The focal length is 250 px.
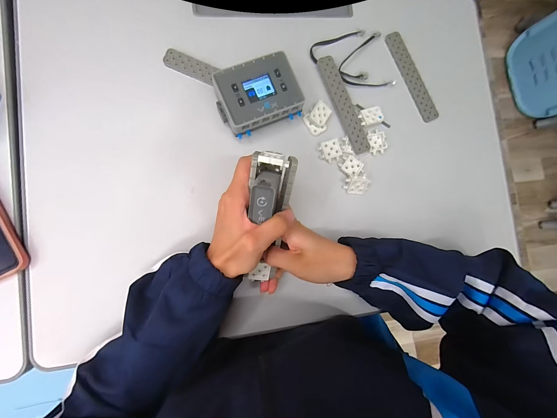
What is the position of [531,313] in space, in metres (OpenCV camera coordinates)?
(0.240, 0.099, 0.241)

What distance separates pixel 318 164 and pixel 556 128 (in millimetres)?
1542

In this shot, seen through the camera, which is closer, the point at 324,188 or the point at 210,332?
the point at 210,332

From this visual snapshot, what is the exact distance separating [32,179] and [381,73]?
499 mm

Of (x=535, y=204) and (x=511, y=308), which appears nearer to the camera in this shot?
(x=511, y=308)

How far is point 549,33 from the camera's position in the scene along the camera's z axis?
3.434 ft

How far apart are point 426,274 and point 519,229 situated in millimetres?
1299

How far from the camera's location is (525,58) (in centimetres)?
113.1

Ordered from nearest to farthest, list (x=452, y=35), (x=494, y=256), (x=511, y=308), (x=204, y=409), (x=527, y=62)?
(x=204, y=409), (x=511, y=308), (x=494, y=256), (x=452, y=35), (x=527, y=62)

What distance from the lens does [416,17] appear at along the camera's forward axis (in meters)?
0.45

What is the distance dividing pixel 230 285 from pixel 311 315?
0.14 meters

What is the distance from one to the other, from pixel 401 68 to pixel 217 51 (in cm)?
28.0

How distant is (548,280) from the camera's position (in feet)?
3.88

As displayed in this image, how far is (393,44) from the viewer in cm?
39.6

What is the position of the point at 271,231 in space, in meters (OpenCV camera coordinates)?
(-0.007, 0.022, 0.241)

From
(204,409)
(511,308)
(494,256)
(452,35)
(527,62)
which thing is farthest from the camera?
(527,62)

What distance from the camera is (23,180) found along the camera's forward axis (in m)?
0.31

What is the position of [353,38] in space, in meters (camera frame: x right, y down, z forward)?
(0.115, -0.260, 0.387)

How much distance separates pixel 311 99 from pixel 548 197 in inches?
56.36

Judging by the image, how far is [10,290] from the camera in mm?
302

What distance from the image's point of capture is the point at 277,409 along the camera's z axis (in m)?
0.17

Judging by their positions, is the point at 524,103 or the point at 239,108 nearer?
the point at 239,108

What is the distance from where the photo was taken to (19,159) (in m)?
0.31
